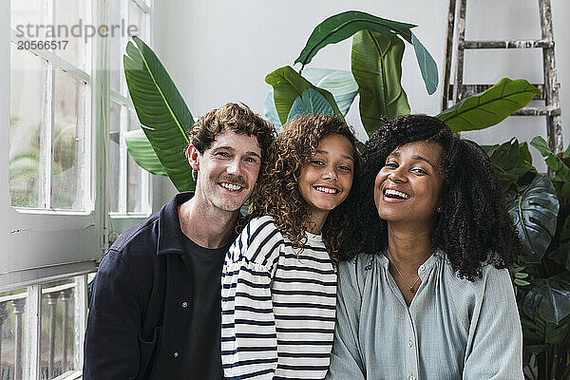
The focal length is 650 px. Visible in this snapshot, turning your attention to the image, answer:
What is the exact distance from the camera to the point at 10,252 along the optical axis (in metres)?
1.46

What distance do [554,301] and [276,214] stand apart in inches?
38.7

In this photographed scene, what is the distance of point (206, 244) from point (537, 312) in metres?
1.09

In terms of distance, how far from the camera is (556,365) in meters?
2.36

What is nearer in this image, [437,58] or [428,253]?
[428,253]

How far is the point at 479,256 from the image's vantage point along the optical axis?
1690mm

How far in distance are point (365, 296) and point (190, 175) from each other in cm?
71

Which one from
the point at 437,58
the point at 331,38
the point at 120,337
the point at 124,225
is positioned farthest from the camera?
the point at 437,58

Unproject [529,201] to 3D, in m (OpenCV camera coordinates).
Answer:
(0.77, 0.04, 2.04)

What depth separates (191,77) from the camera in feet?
9.11

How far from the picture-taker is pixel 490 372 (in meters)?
1.58

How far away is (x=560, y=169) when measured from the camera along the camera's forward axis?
216cm

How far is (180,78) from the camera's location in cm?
278

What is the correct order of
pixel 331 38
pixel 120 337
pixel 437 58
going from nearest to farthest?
pixel 120 337
pixel 331 38
pixel 437 58

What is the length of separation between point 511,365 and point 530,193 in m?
0.70

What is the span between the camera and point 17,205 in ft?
5.03

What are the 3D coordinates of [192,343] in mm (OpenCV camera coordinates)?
(-237, 393, 1654)

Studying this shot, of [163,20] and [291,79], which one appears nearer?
[291,79]

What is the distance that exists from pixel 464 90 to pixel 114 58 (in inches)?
53.6

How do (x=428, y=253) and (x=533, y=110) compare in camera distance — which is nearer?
(x=428, y=253)

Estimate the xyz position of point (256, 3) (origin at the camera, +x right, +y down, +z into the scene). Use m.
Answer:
(-0.12, -0.80, 2.77)

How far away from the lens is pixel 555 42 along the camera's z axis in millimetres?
2701

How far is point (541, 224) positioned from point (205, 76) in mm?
1500
